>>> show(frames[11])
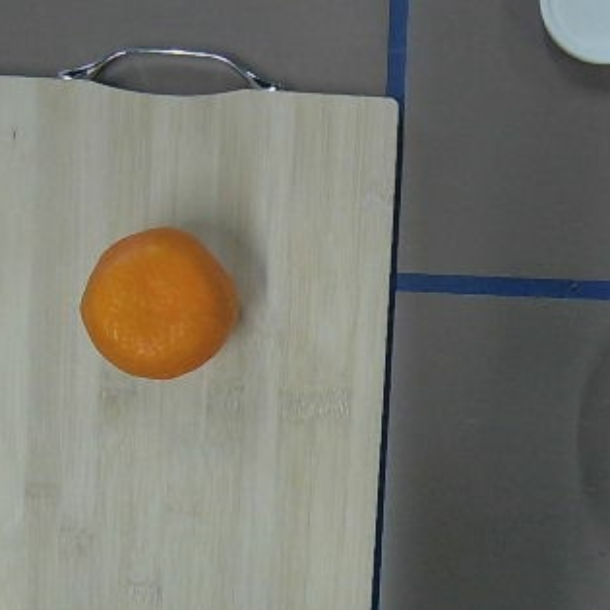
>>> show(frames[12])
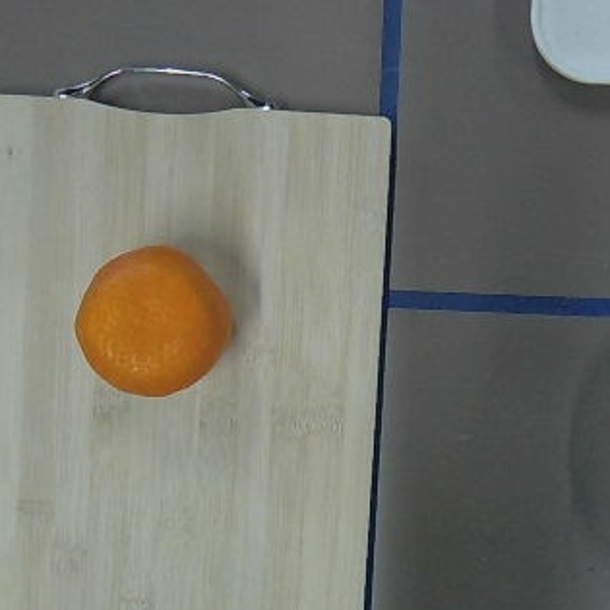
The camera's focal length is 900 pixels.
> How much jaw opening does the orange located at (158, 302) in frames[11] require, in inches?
2.8 in
